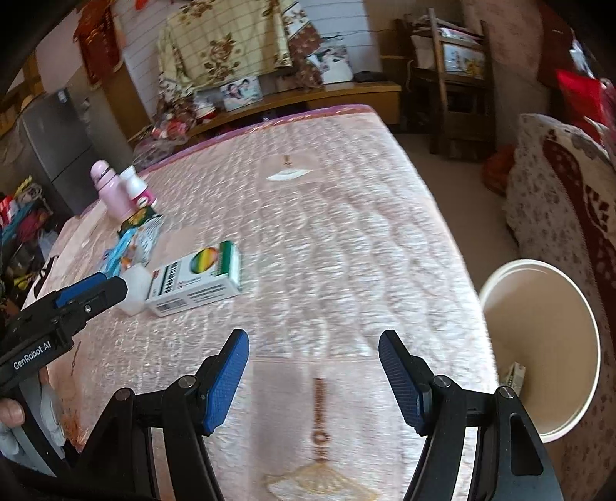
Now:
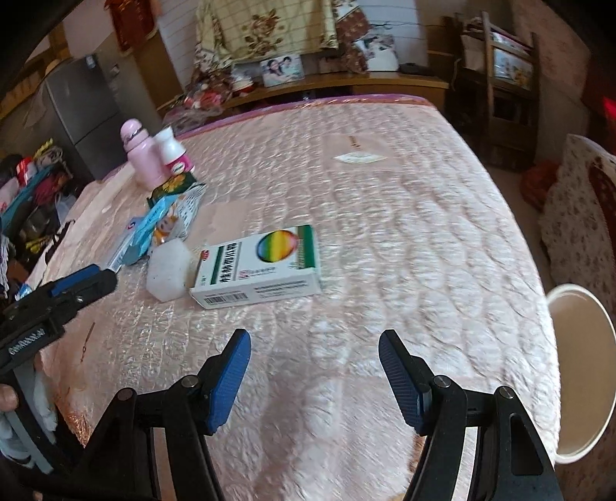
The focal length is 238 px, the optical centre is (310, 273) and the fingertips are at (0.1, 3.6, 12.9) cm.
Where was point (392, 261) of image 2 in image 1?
[299, 261]
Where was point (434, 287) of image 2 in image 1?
[335, 278]
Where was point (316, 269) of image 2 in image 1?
[230, 274]
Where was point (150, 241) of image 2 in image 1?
[119, 267]
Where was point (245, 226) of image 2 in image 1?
[190, 248]
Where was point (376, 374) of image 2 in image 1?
[281, 355]
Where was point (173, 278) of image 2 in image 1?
[137, 296]
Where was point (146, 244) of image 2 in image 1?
[117, 270]
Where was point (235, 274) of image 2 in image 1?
[174, 286]
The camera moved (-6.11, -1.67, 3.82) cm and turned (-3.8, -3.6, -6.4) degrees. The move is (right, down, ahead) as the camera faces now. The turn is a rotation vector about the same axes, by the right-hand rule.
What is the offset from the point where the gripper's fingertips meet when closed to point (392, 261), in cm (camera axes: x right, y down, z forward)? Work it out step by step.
In image 1: (299, 261)
Lens distortion: small
Corrected for the turn = (299, 261) rotated by (3.8, 3.6, 6.4) degrees = (316, 245)
Parallax in x = 316 − 392 = -76 px
Pixels from centre = 316 − 310 = 6 px
Depth = (focal length × move right − pixels from centre × move ahead) ÷ parallax = (238 × (-6.11) − 6 × 3.82) ÷ (-76) = (-1454.18 − 22.92) ÷ (-76) = -1477.1 ÷ (-76) = 19.4 cm
Right of the camera ≈ 7.0 cm
Down from the camera ≈ -1.0 cm
From the fingertips = (right, down, depth) − fingertips = (7.0, -1.0, 19.4) − (0.1, 3.6, 12.9) = (6.9, -4.6, 6.5) cm
Between the fingers? no
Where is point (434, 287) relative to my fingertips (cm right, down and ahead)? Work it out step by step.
In image 1: (335, 278)
Lens distortion: too large to triangulate
Depth by eye ≈ 16.5 cm
Right of the camera ≈ 9.5 cm
Down from the camera ≈ 1.1 cm
From the fingertips = (right, down, depth) − fingertips = (9.5, 1.1, 16.5) − (0.1, 3.6, 12.9) = (9.4, -2.5, 3.6) cm
Between the fingers? no
